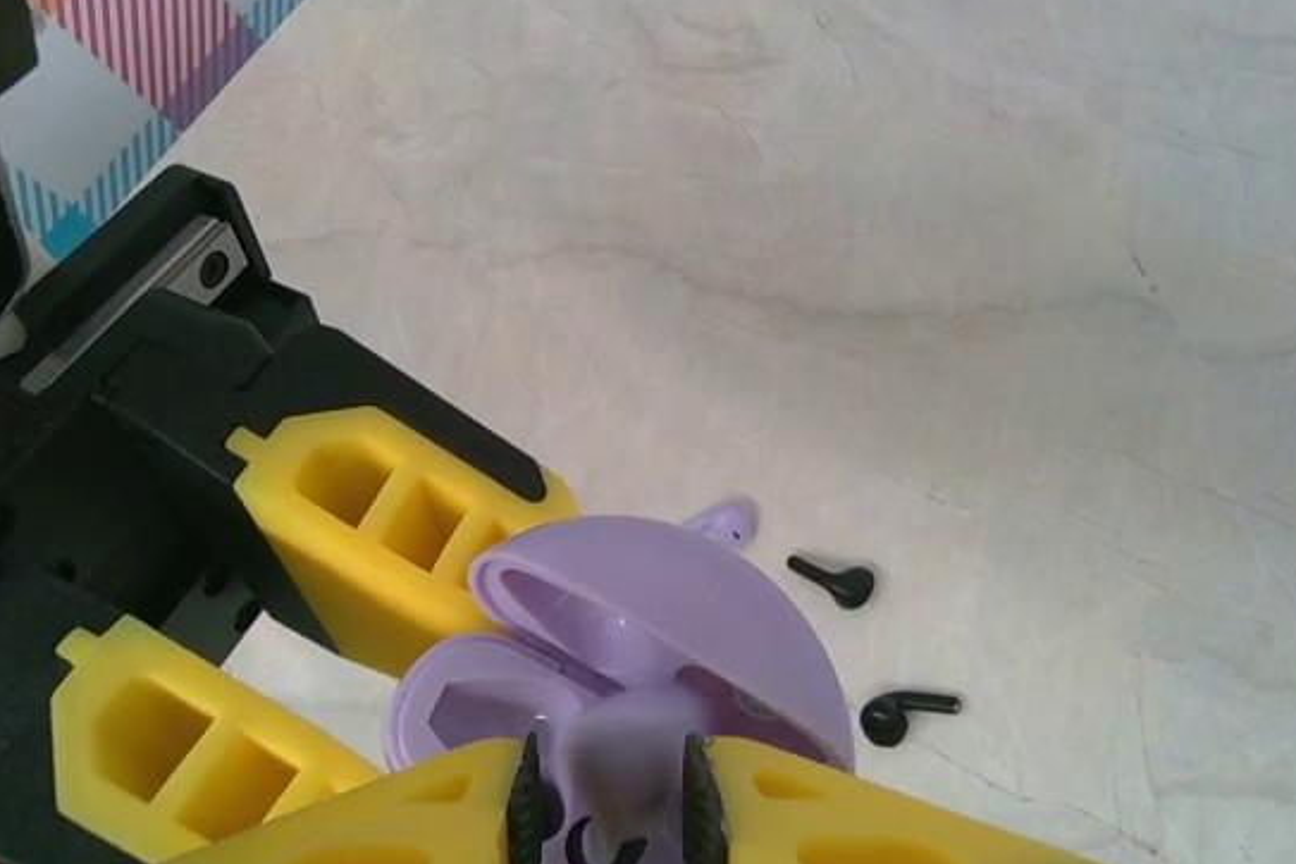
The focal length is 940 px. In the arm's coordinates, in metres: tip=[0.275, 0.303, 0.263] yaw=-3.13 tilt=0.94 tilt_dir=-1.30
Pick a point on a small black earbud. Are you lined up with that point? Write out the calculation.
Small black earbud: pixel (884, 717)
Spot straight below the gripper: (641, 793)
Offset right in the image ≈ 0.013 m
Offset up in the image ≈ 0.039 m
Image right, in the arm's axes = (cos(yaw), sin(yaw)) = (cos(-3.13), sin(-3.13)) = (-1.000, -0.012)
Image up, in the arm's axes = (-sin(yaw), cos(yaw)) = (0.012, -1.000)
Move = offset right · image right + offset up · image up = 0.013 · (-1.000, -0.012) + 0.039 · (0.012, -1.000) = (-0.013, -0.039) m
Goal = tip + move = (0.275, 0.303) + (-0.013, -0.039) = (0.262, 0.264) m
Length of the move = √((-0.013)² + (-0.039)²) = 0.041 m
Lined up (within 0.02 m)? 0.041 ≥ 0.02, so no
